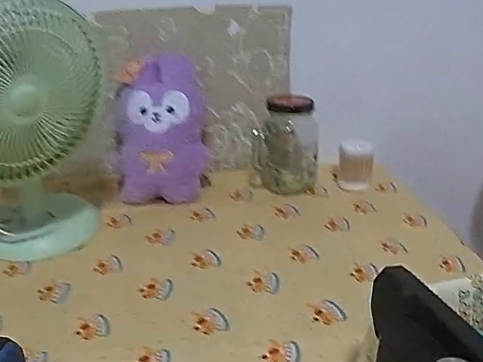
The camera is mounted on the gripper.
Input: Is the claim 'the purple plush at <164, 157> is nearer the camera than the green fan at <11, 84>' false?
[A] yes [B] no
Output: [A] yes
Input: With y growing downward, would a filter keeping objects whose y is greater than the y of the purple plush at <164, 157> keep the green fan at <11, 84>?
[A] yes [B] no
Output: [B] no
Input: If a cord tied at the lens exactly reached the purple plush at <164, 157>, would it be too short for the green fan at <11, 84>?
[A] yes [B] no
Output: [B] no
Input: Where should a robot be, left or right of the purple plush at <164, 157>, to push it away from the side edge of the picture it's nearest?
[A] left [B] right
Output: [A] left
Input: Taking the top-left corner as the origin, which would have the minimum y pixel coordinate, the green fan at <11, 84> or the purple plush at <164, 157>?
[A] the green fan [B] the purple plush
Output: [A] the green fan
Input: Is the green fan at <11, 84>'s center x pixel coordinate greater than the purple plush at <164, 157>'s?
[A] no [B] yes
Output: [A] no
